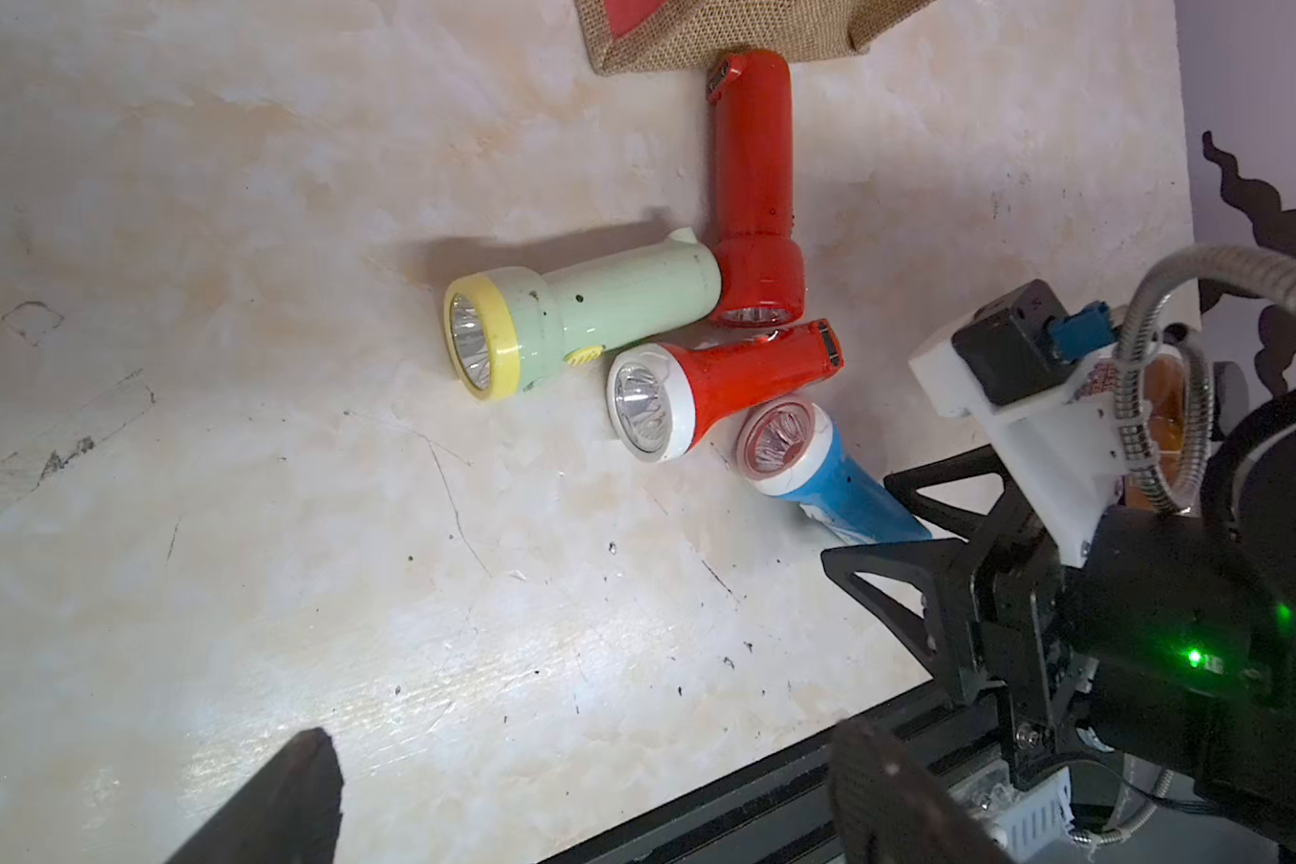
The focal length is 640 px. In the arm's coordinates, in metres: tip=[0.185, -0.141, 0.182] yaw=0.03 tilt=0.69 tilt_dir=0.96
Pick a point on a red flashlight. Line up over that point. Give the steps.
Red flashlight: pixel (747, 88)
Where the gripper would land: (384, 581)
Offset right in the image ≈ 0.157 m
Offset up in the image ≈ 0.206 m
Image right, in the arm's axes = (cos(yaw), sin(yaw)) = (cos(0.03), sin(0.03)) = (1.000, 0.030)
Image up, in the arm's axes = (-sin(yaw), cos(yaw)) = (-0.030, 1.000)
Move = offset right * image right + offset up * image up = 0.157 * (1.000, 0.030) + 0.206 * (-0.030, 1.000) = (0.151, 0.211) m
Target = tip + move = (0.185, -0.141) + (0.151, 0.211) = (0.336, 0.070) m
Length of the move = sqrt(0.151^2 + 0.211^2) = 0.259 m
Lined up to begin with (within 0.02 m)? 0.259 >= 0.02, so no
